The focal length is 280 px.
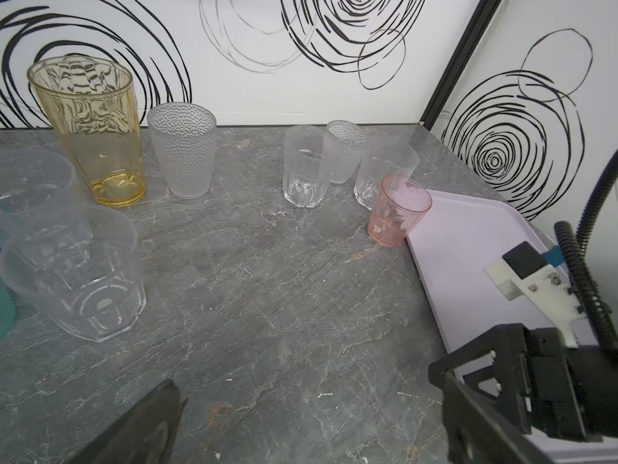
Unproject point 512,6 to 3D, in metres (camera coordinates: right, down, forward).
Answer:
(0.428, -0.442, 0.584)

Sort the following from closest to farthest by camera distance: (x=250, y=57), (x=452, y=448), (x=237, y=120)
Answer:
1. (x=452, y=448)
2. (x=250, y=57)
3. (x=237, y=120)

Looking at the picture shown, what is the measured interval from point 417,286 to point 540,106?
48.4 cm

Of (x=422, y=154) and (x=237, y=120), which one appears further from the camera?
(x=422, y=154)

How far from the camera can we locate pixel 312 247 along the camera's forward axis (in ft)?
1.274

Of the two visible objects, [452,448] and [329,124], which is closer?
[452,448]

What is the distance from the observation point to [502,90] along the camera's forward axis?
0.623 metres

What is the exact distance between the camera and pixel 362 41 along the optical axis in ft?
1.888

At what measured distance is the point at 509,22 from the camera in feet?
1.948

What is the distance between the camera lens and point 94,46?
0.422m

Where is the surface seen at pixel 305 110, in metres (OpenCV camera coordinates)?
(-0.008, -0.253, 0.628)

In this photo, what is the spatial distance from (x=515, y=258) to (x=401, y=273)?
14.8 centimetres

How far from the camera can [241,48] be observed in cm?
50.0

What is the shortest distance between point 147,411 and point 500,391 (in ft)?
0.777

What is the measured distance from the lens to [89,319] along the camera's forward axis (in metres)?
0.257

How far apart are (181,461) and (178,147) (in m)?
0.286

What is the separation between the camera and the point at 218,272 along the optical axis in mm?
331

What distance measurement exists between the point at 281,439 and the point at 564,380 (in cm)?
21.4

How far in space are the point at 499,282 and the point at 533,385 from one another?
88mm

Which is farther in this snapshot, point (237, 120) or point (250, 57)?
point (237, 120)

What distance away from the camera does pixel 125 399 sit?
0.235 meters

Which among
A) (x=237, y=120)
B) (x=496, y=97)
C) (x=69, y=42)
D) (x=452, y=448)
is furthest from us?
(x=496, y=97)

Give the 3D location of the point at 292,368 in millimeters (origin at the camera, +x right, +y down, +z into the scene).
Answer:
(-16, 126, 277)
